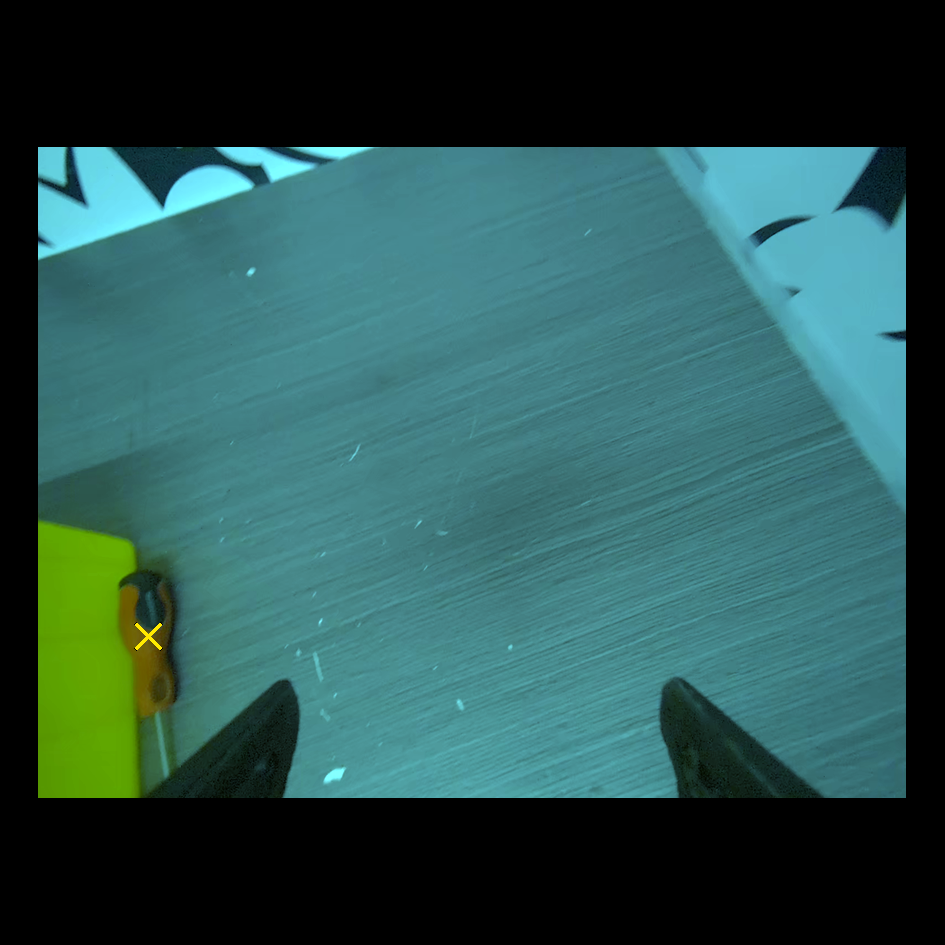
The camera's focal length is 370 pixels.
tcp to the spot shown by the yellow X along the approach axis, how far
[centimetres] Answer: 10.8 centimeters
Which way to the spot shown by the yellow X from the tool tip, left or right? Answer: Left
